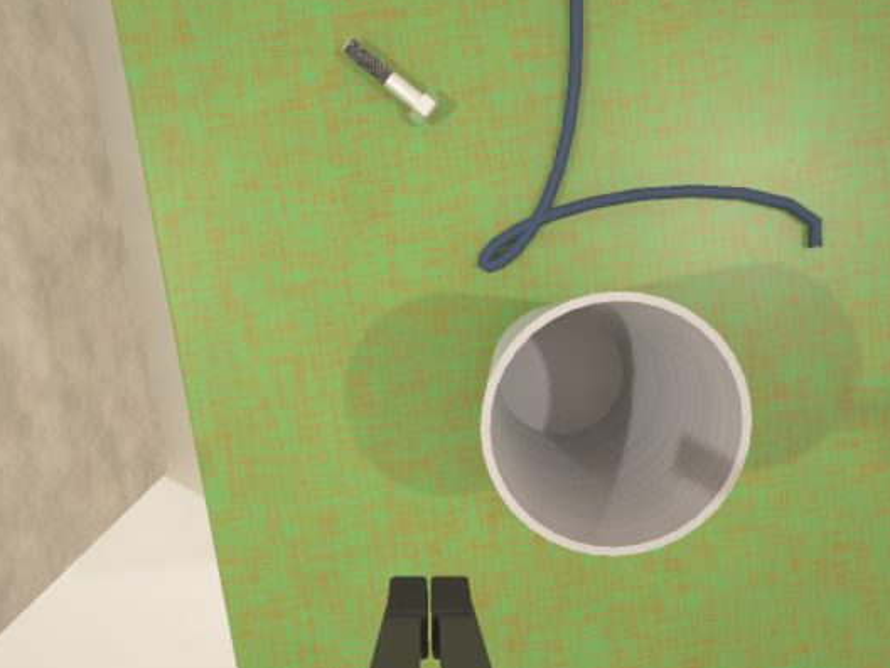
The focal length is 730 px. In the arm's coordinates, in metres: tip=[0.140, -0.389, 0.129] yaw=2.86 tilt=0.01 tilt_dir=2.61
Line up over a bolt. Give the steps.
Bolt: at (393, 81)
Where the gripper would land: (421, 410)
Gap right in the image ≈ -0.009 m
Gap up in the image ≈ 0.145 m
Image right, in the arm's axes = (cos(yaw), sin(yaw)) = (cos(2.86), sin(2.86)) = (-0.961, 0.278)
Image up, in the arm's axes = (-sin(yaw), cos(yaw)) = (-0.278, -0.961)
Move = gap right * image right + gap up * image up = -0.009 * (-0.961, 0.278) + 0.145 * (-0.278, -0.961) = (-0.032, -0.142) m
Goal = tip + move = (0.140, -0.389) + (-0.032, -0.142) = (0.108, -0.531) m
Length of the move = sqrt((-0.032)^2 + (-0.142)^2) = 0.146 m
Already lined up (within 0.02 m)? 0.146 >= 0.02, so no
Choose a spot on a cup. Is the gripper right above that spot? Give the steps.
Cup: at (614, 422)
Where the gripper would land: (421, 410)
Gap right in the image ≈ 0.085 m
Gap up in the image ≈ -0.003 m
Image right, in the arm's axes = (cos(yaw), sin(yaw)) = (cos(2.86), sin(2.86)) = (-0.961, 0.278)
Image up, in the arm's axes = (-sin(yaw), cos(yaw)) = (-0.278, -0.961)
Move = gap right * image right + gap up * image up = 0.085 * (-0.961, 0.278) + (-0.003) * (-0.278, -0.961) = (-0.081, 0.027) m
Goal = tip + move = (0.140, -0.389) + (-0.081, 0.027) = (0.059, -0.362) m
Length of the move = sqrt((-0.081)^2 + 0.027^2) = 0.085 m
Lined up (within 0.02 m)? 0.085 >= 0.02, so no
